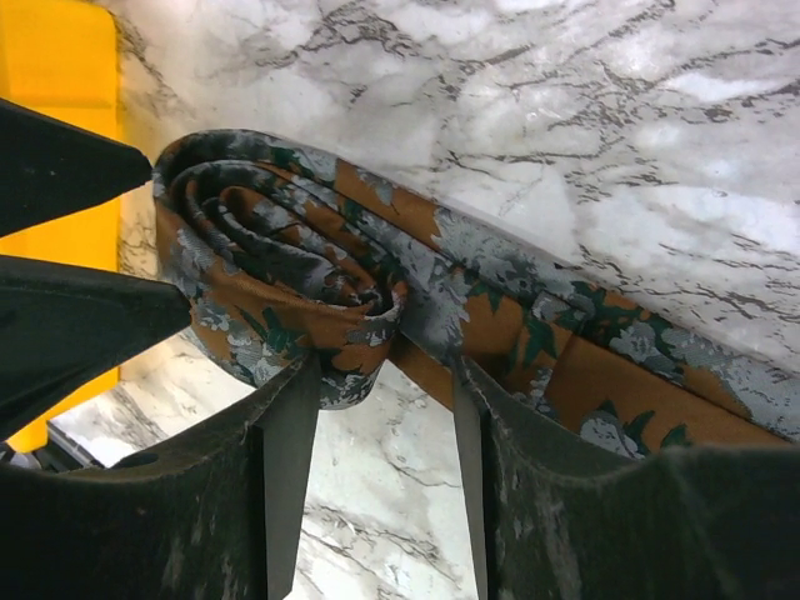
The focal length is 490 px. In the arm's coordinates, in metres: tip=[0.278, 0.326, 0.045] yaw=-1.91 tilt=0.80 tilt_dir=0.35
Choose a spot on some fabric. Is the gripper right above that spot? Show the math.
Fabric: pixel (295, 253)
Spot straight below the gripper: (416, 349)
Error right in the image ≈ -0.036 m
Error up in the image ≈ 0.032 m
Image right, in the arm's axes = (cos(yaw), sin(yaw)) = (cos(-1.91), sin(-1.91)) = (-0.333, -0.943)
Image up, in the arm's axes = (-sin(yaw), cos(yaw)) = (0.943, -0.333)
Move = error right · image right + error up · image up = -0.036 · (-0.333, -0.943) + 0.032 · (0.943, -0.333) = (0.042, 0.023) m
New position = tip + move = (0.278, 0.326) + (0.042, 0.023) = (0.320, 0.349) m
Length of the move = √(0.042² + 0.023²) = 0.048 m
Lined up (within 0.02 m)? 0.048 ≥ 0.02, so no
